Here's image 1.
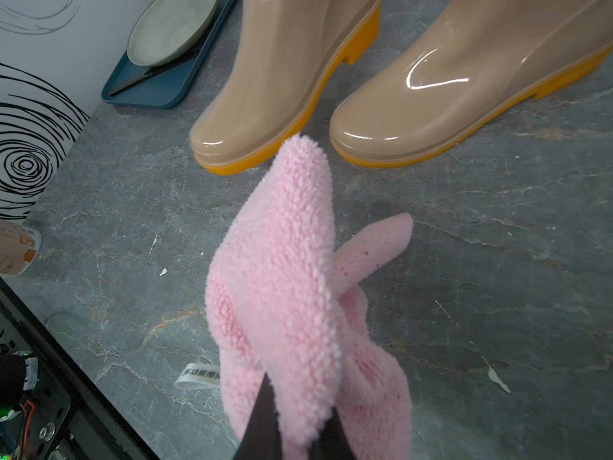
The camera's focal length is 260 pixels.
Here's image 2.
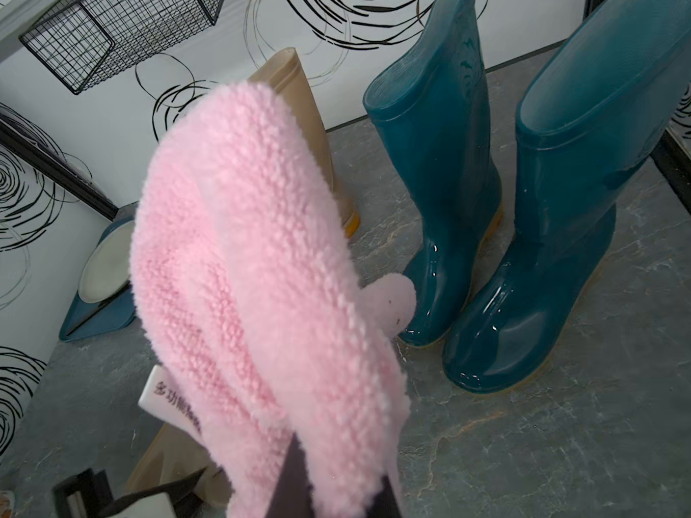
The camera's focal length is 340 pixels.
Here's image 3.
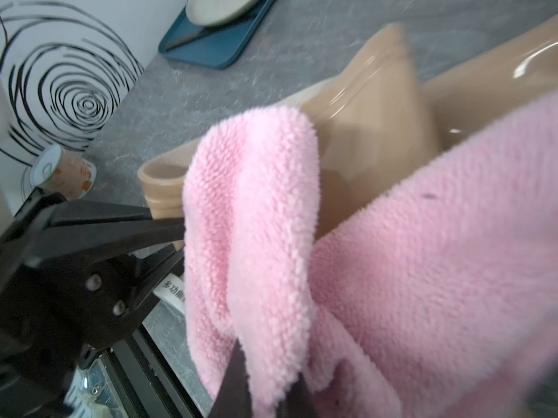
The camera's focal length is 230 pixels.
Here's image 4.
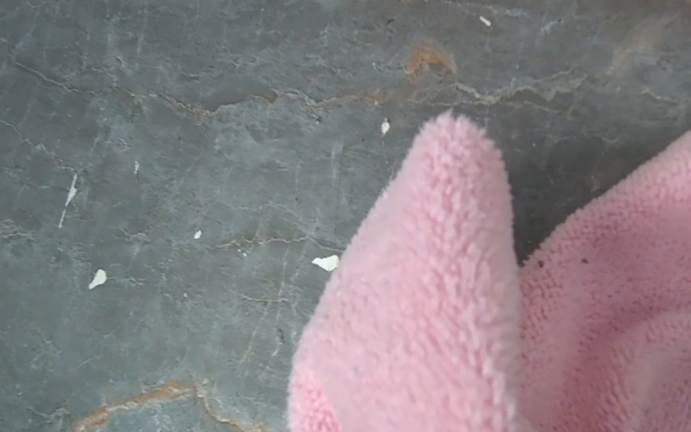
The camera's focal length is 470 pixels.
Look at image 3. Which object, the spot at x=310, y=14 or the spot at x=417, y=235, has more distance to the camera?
the spot at x=310, y=14

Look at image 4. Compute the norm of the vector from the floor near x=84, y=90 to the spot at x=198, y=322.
13.6 cm

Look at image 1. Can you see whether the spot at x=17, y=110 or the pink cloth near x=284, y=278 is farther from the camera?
the spot at x=17, y=110

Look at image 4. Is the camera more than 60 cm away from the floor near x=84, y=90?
nope

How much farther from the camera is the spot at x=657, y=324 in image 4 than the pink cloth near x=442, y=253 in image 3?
2.7 cm

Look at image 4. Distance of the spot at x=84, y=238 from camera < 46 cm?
yep

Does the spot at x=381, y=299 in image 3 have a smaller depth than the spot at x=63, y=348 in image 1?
yep

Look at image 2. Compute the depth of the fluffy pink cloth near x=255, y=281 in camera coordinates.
7.1 cm

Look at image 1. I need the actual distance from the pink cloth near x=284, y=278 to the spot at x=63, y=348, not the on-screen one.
40.6 cm

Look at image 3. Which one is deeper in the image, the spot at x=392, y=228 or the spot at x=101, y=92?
the spot at x=101, y=92

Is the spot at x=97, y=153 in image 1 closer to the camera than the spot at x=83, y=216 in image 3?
nope

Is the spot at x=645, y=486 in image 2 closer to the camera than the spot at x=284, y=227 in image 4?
nope

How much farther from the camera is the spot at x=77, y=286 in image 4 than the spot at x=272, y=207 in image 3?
17.5 cm

